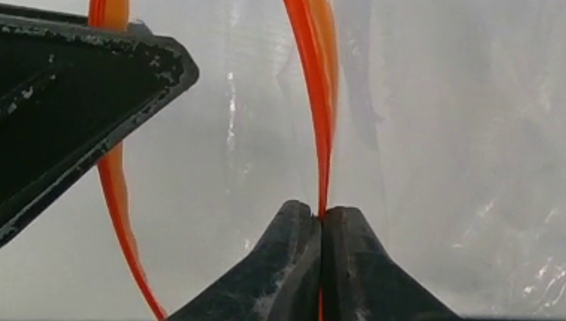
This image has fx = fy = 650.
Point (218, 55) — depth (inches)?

15.3

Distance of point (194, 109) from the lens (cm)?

39.1

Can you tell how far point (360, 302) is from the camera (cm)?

9.0

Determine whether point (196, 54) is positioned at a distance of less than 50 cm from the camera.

yes

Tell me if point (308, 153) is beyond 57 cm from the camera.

no

